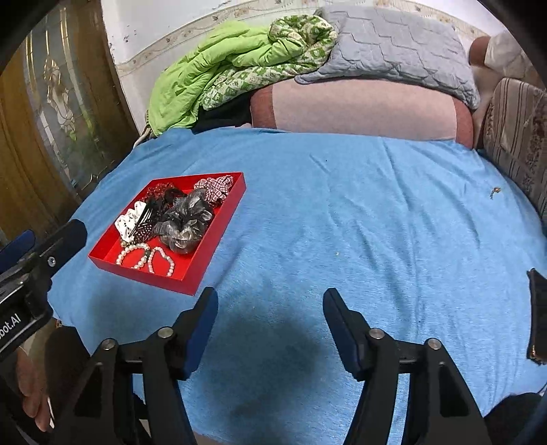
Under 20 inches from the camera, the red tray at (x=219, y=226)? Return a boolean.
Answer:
true
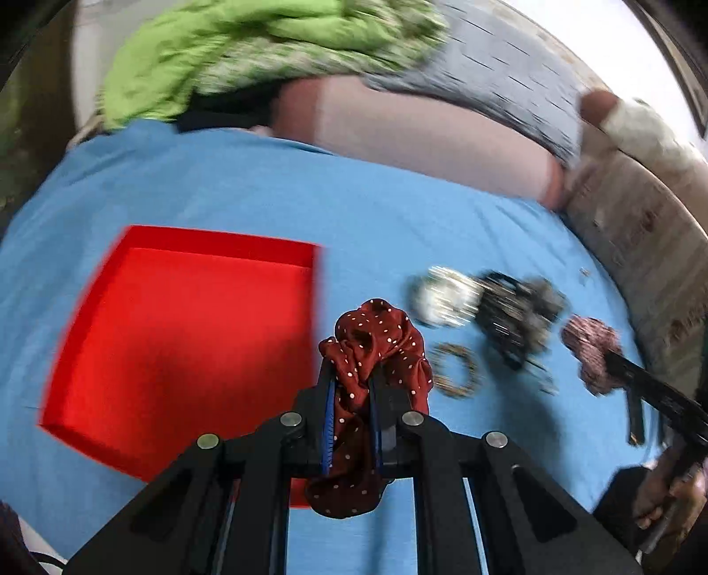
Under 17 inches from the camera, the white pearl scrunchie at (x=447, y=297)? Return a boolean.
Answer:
true
